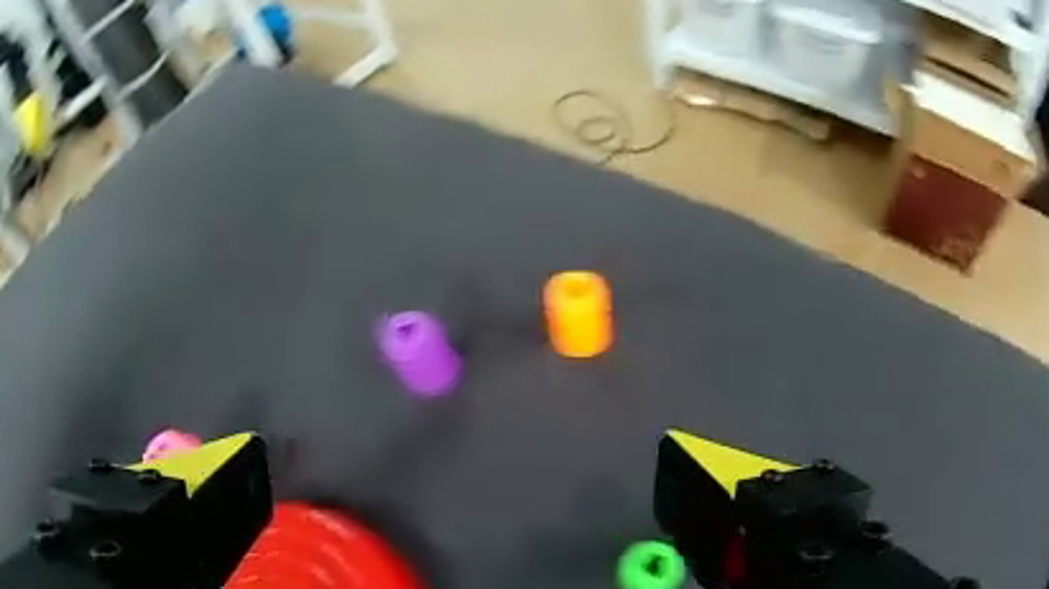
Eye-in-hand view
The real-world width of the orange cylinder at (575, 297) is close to 4 centimeters.
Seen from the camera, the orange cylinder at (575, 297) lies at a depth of 32 centimeters.
